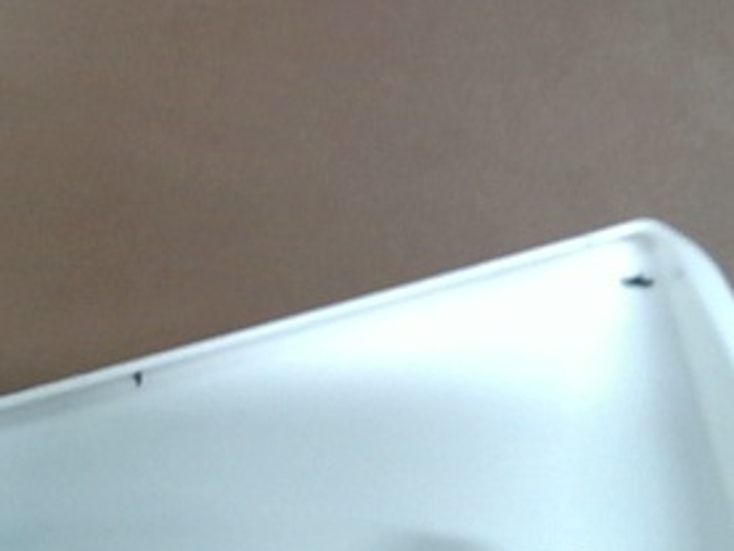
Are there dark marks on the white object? Yes, two small ones.
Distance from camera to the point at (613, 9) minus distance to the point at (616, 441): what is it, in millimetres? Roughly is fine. approx. 202 mm
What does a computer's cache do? It keeps frequently used data close at hand so it can be accessed faster.
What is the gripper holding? Nothing; no gripper is visible.
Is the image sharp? No, it looks soft and somewhat blurry, with a bright glare on the white surface.
